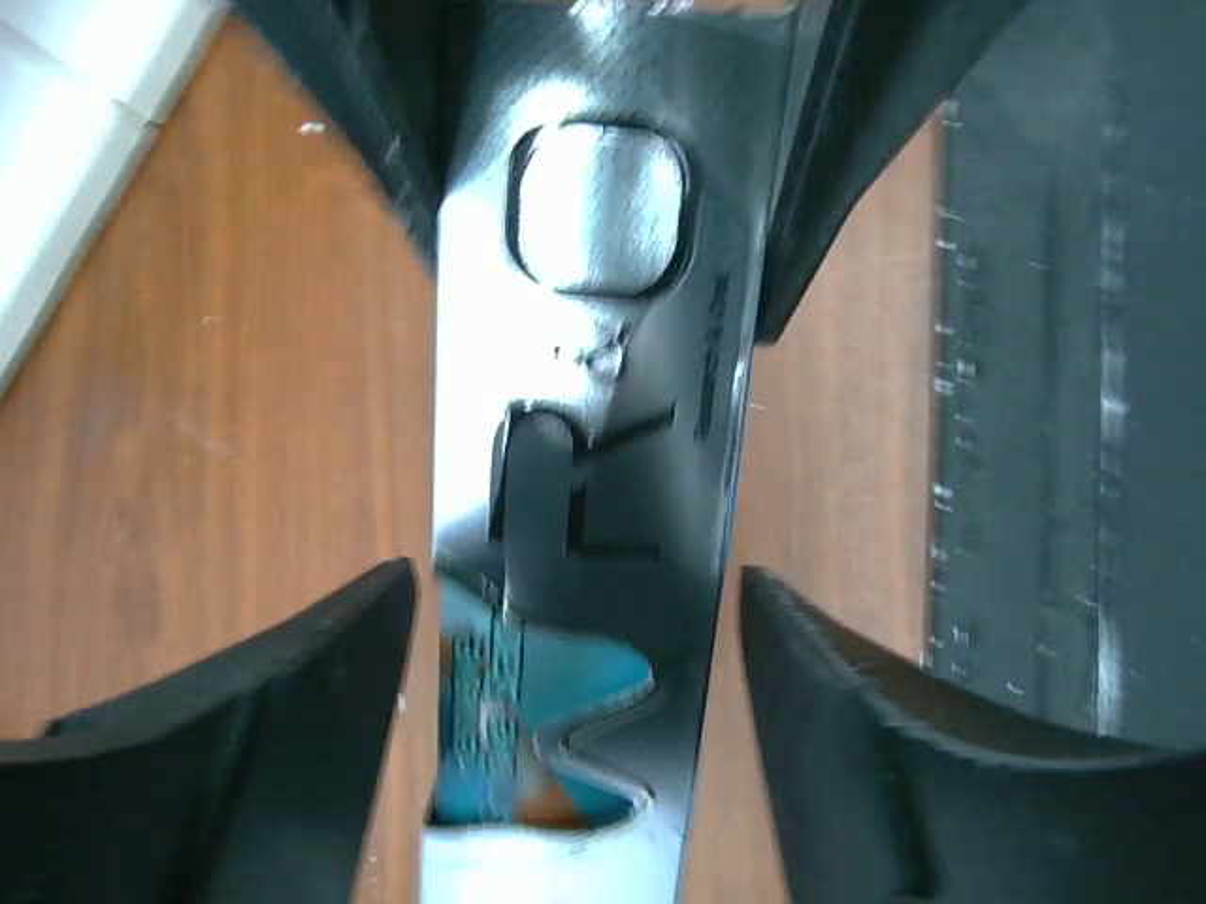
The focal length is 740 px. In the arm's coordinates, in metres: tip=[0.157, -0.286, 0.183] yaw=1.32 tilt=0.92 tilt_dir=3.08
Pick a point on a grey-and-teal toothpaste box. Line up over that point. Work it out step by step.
Grey-and-teal toothpaste box: at (585, 471)
Going straight down, the gripper lands at: (574, 579)
Gap right in the picture ≈ 0.012 m
Gap up in the picture ≈ 0.020 m
Picture right, in the arm's axes = (cos(yaw), sin(yaw)) = (cos(1.32), sin(1.32)) = (0.248, 0.969)
Picture up, in the arm's axes = (-sin(yaw), cos(yaw)) = (-0.969, 0.248)
Move = gap right · picture right + gap up · picture up = 0.012 · (0.248, 0.969) + 0.020 · (-0.969, 0.248) = (-0.016, 0.017) m
Goal = tip + move = (0.157, -0.286) + (-0.016, 0.017) = (0.141, -0.269) m
Distance to move = √((-0.016)² + 0.017²) = 0.023 m
Already lined up (within 0.02 m)? 0.023 ≥ 0.02, so no
